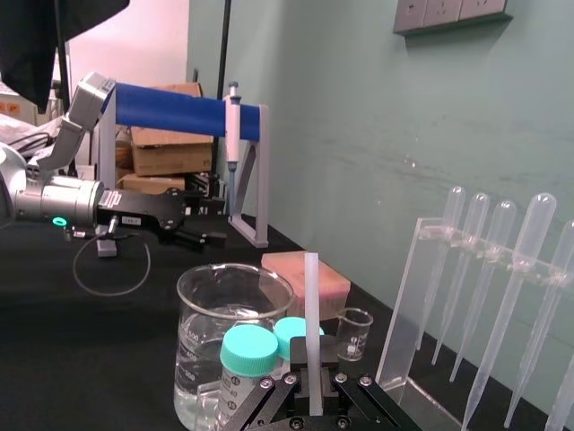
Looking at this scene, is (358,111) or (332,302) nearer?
(332,302)

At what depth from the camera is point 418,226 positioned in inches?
12.25

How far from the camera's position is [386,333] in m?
0.476

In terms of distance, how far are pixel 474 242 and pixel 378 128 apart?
0.698m

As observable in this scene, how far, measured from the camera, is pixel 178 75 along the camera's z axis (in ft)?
8.175

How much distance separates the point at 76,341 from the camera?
14.64 inches

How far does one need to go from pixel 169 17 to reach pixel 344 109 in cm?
194.5

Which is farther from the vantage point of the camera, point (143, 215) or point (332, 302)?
point (332, 302)

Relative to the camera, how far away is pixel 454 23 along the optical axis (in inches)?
27.72

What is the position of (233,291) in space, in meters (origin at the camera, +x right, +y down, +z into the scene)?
(-0.053, 0.065, 0.329)

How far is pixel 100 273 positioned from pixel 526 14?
2.703 ft

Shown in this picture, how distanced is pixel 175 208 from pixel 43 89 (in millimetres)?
1059

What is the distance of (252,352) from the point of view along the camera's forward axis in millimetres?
204

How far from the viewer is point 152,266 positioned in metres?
0.563

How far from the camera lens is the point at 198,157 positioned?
1982 millimetres

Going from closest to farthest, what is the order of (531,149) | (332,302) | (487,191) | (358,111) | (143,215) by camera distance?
(143,215), (332,302), (531,149), (487,191), (358,111)

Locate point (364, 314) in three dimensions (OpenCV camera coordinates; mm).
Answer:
(88, 111, 418)

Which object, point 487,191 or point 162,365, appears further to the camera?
point 487,191

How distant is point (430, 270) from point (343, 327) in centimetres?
13.4

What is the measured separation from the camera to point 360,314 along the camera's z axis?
16.58 inches

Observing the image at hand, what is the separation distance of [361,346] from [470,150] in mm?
501

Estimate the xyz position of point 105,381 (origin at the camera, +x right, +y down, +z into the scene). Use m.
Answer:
(-0.173, 0.149, 0.327)

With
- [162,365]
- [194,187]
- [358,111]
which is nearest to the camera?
[162,365]
